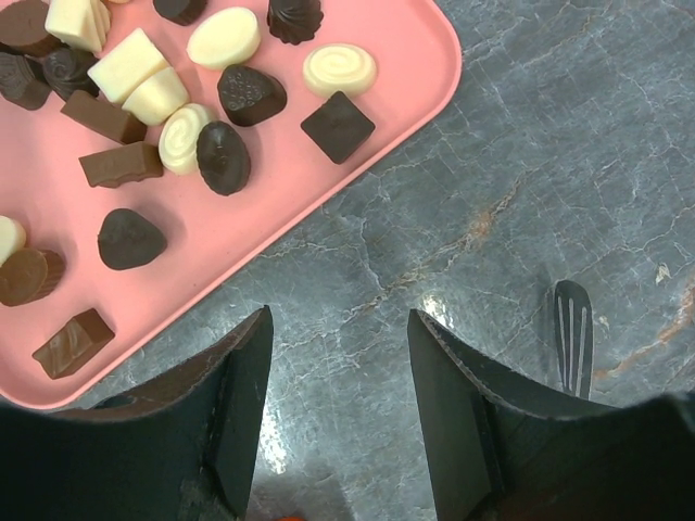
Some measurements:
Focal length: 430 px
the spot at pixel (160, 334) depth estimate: 234 mm
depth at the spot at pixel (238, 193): 229 mm
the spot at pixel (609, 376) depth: 220 mm
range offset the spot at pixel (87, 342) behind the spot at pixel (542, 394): 146 mm
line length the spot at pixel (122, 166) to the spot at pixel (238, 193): 59 mm
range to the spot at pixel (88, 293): 236 mm
